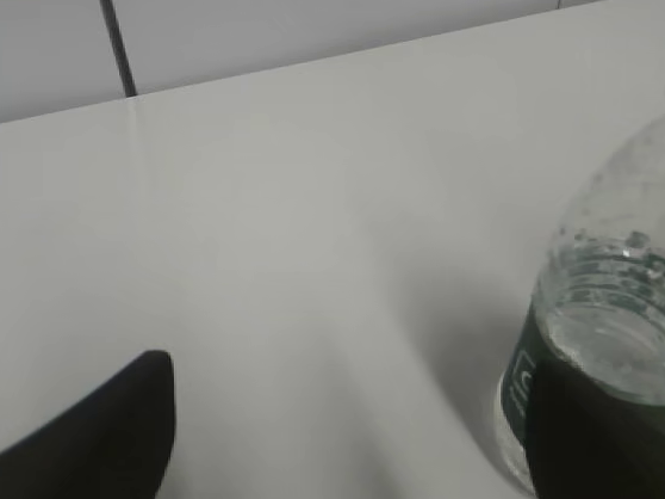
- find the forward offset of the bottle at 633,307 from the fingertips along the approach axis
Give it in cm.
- 3.6cm.
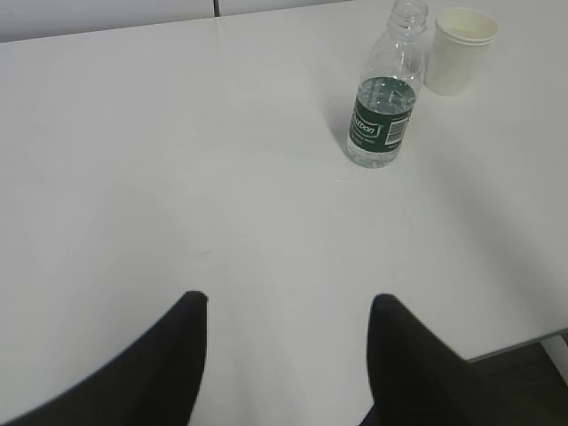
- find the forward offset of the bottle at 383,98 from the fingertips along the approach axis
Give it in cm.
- 30.9cm.
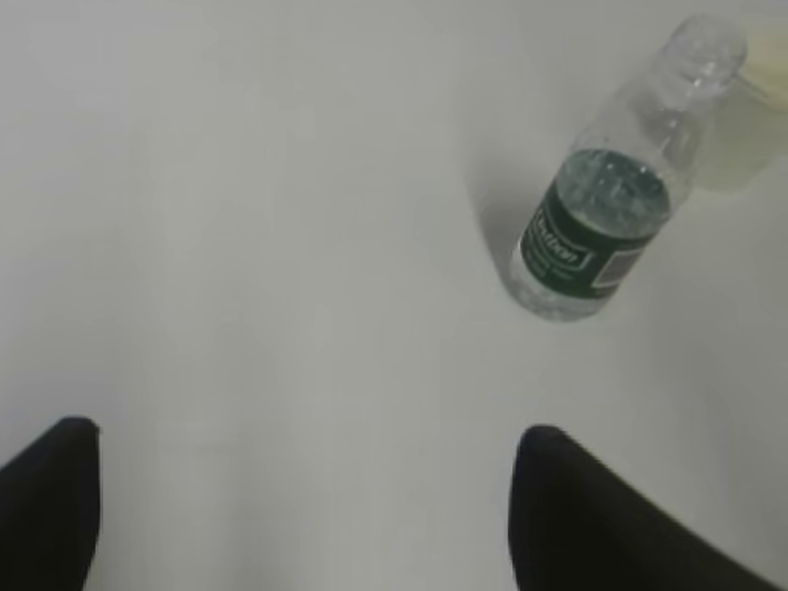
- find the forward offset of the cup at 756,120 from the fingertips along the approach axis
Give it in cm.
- 35.2cm.
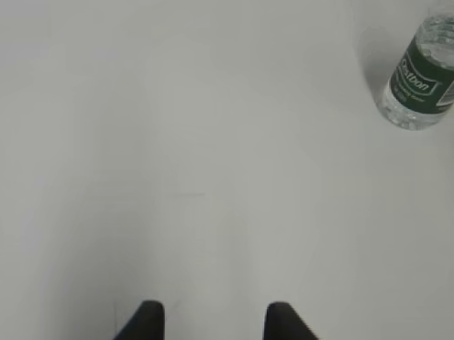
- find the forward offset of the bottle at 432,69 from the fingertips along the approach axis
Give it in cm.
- 26.0cm.
